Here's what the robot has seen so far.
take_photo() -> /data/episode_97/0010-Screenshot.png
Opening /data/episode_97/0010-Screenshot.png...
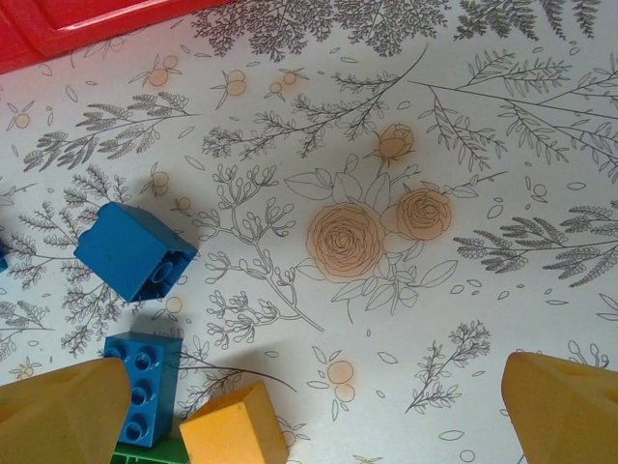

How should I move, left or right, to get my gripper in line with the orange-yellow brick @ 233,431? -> Left
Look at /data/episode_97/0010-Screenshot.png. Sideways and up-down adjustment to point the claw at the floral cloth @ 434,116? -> Right: 6.3 centimetres, up: 4.4 centimetres
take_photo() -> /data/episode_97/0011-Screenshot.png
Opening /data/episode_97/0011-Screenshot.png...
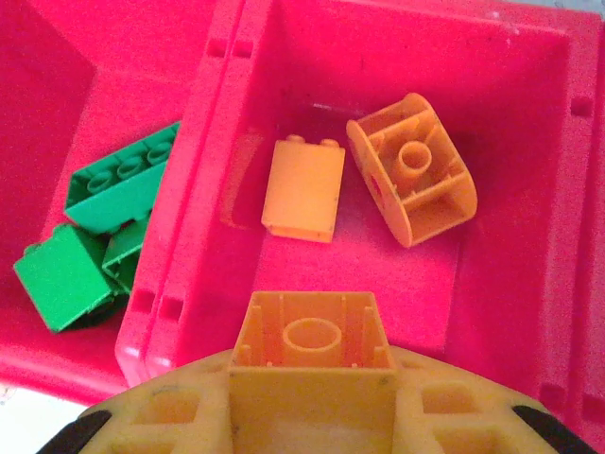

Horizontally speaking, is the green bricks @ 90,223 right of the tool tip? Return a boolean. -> False
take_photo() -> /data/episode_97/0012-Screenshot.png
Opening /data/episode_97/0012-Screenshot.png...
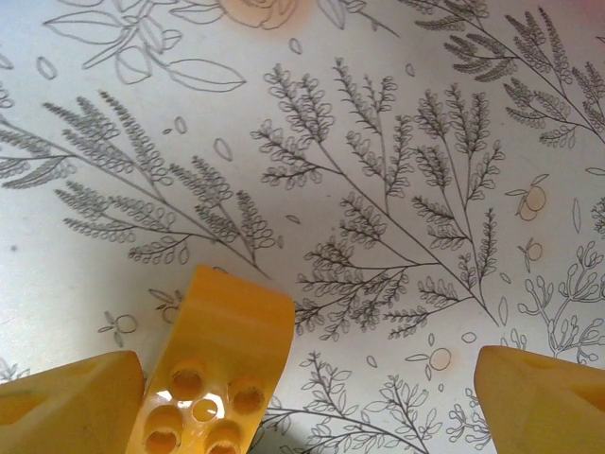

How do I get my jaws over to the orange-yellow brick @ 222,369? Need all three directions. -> Left: 2.3 centimetres, down: 0.3 centimetres, forward: 0.2 centimetres
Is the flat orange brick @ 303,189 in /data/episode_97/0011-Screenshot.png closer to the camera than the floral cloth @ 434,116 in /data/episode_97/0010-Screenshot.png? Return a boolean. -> True
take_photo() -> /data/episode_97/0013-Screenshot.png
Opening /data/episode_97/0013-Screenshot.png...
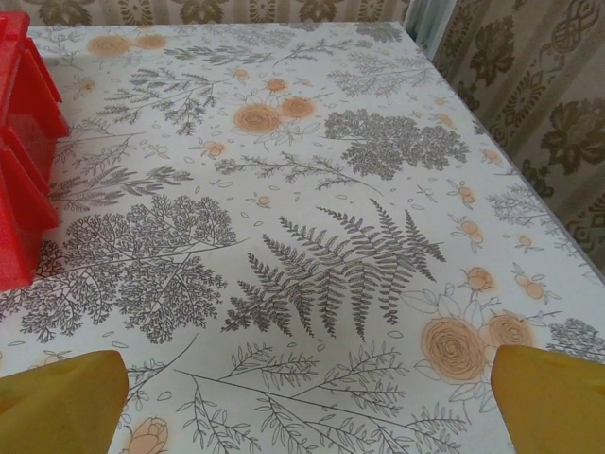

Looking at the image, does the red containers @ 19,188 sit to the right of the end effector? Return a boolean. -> False
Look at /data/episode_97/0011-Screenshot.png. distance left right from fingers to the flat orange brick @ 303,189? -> Left: 0.1 centimetres
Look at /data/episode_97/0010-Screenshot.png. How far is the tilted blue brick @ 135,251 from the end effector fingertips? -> 11.8 centimetres
